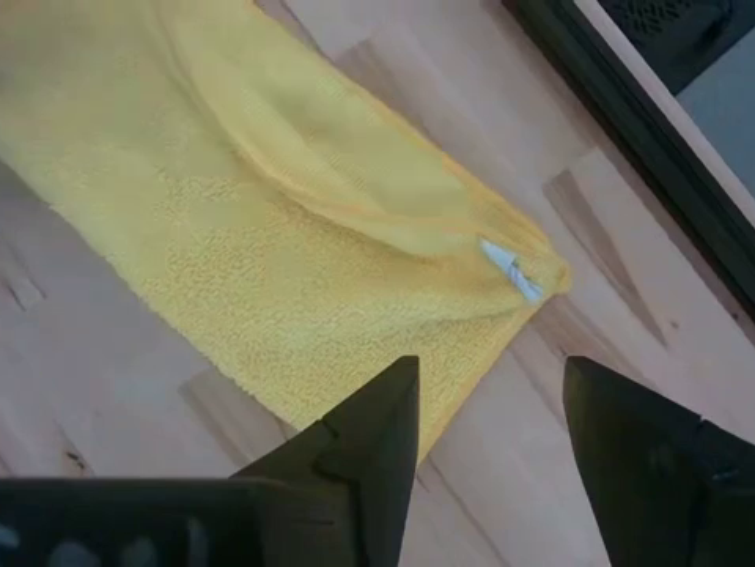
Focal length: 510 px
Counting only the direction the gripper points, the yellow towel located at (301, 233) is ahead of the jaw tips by 0.146 metres.
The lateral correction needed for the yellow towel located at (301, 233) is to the left.
